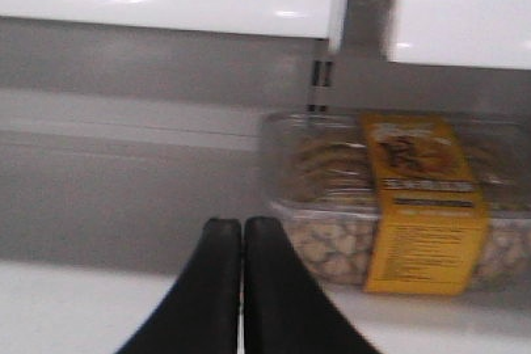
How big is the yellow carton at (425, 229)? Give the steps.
True size ≈ 15.1 cm
Edges: (423, 117), (427, 292)
Size in the image = √((427 - 423)² + (292 - 117)²) = 175 px
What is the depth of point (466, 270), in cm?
47.4
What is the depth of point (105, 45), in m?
0.666
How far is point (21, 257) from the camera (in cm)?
53.9
